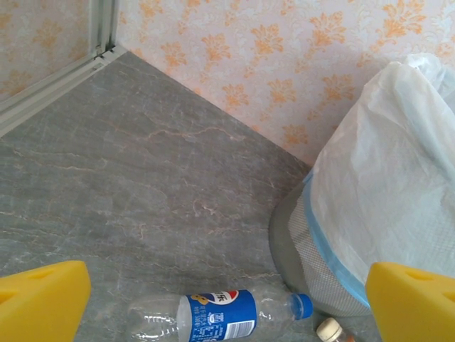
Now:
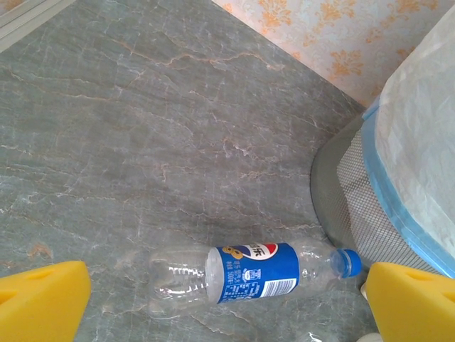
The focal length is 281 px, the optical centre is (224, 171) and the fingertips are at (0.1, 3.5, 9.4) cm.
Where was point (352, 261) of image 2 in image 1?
[304, 303]
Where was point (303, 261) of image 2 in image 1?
[260, 304]
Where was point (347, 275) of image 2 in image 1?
[300, 317]
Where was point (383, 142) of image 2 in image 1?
[315, 203]
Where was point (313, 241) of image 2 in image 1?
[271, 288]
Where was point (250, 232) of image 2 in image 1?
[217, 282]
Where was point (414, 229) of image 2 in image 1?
[343, 271]
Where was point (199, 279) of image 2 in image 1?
[171, 326]
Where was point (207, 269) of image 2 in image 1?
[178, 315]
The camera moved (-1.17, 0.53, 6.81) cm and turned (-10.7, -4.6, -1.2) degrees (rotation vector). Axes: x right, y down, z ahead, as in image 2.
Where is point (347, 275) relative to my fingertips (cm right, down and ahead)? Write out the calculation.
In image 1: (300, 317)
Lens distortion: small
Without the rotation = (300, 317) rotated by (10.7, 4.6, 1.2) degrees = (316, 260)
Disparity in x = 316 - 347 = -31 px
Pixels from centre = 316 - 224 = 92 px
Depth = (focal length * move right - pixels from centre * move ahead) / disparity = (281 * (-1.17) - 92 * 6.81) / (-31) = (-328.77 - 626.52) / (-31) = -955.29 / (-31) = 30.8 cm
Right of the camera: about 13.7 cm
Down from the camera: about 11.5 cm
From the fingertips = (right, down, depth) - fingertips = (13.7, 11.5, 30.8) - (0.1, 3.5, 9.4) = (13.6, 8.0, 21.4) cm
Between the fingers? no
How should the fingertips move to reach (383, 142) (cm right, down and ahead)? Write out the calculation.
In image 1: (315, 203)
Lens distortion: small
Without the rotation = (315, 203) rotated by (10.7, 4.6, 1.2) degrees = (340, 153)
Disparity in x = 340 - 383 = -43 px
Pixels from centre = 340 - 224 = 116 px
Depth = (focal length * move right - pixels from centre * move ahead) / disparity = (281 * (-1.17) - 116 * 6.81) / (-43) = (-328.77 - 789.96) / (-43) = -1118.73 / (-43) = 26.0 cm
Right of the camera: about 14.9 cm
Down from the camera: about -2.7 cm
From the fingertips = (right, down, depth) - fingertips = (14.9, -2.7, 26.0) - (0.1, 3.5, 9.4) = (14.8, -6.2, 16.6) cm
Between the fingers? no
